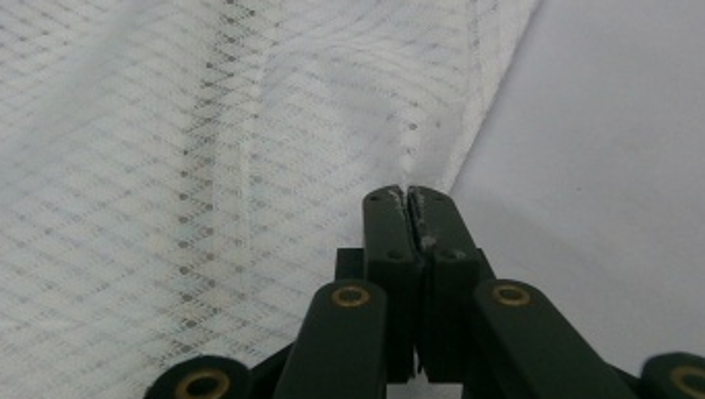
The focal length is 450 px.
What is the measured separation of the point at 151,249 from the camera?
4.46 inches

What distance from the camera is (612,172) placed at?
0.11 meters

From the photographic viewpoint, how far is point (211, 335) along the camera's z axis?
0.325 ft

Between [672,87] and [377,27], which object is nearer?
[672,87]

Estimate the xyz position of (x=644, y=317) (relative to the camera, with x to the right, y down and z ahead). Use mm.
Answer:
(64, 26, 94)

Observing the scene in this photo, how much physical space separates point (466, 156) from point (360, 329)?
0.216 ft

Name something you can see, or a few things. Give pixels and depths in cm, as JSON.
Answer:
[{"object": "cloth", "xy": [147, 172], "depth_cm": 12.7}]

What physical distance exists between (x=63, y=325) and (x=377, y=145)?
86 mm

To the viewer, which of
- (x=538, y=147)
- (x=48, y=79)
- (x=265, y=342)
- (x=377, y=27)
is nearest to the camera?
(x=265, y=342)

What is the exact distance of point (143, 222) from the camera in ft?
0.39

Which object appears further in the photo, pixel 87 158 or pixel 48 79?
pixel 48 79

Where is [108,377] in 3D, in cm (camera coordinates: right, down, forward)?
(-5.3, 3.9, 9.9)

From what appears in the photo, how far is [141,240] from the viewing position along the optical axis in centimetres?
11.5

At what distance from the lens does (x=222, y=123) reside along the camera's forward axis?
131mm

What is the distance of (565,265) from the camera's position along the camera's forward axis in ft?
0.34

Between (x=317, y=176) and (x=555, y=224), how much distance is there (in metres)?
0.06

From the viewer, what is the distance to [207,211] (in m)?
0.12

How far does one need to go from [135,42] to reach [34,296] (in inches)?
3.44
